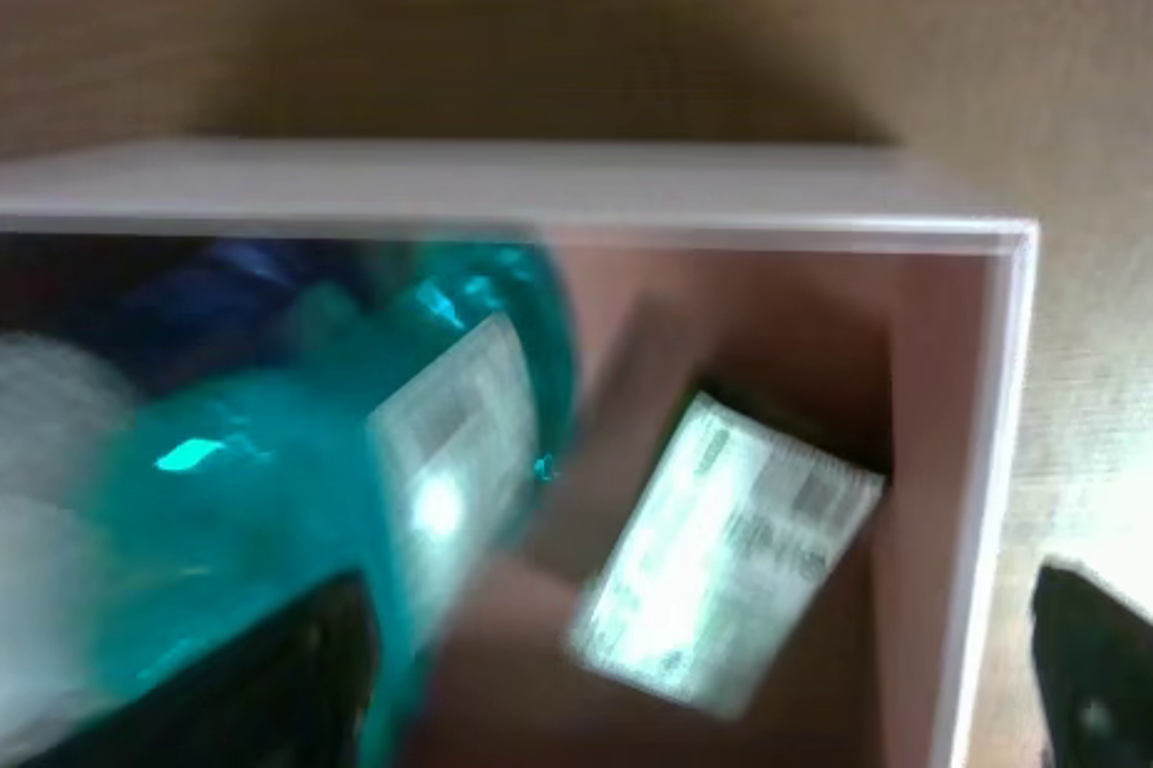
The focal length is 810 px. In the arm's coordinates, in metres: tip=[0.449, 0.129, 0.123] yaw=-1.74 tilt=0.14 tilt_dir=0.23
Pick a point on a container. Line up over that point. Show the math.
Container: at (851, 272)
Where the gripper would land: (715, 310)
Offset right in the picture ≈ 0.036 m
Offset up in the picture ≈ 0.011 m
Picture right, in the arm's axes = (cos(yaw), sin(yaw)) = (cos(-1.74), sin(-1.74)) = (-0.168, -0.986)
Picture up, in the arm's axes = (-sin(yaw), cos(yaw)) = (0.986, -0.168)
Move = offset right × picture right + offset up × picture up = 0.036 × (-0.168, -0.986) + 0.011 × (0.986, -0.168) = (0.005, -0.037) m
Goal = tip + move = (0.449, 0.129) + (0.005, -0.037) = (0.454, 0.092) m
Distance to move = √(0.005² + (-0.037)²) = 0.037 m
Already lined up (within 0.02 m)? 0.037 ≥ 0.02, so no
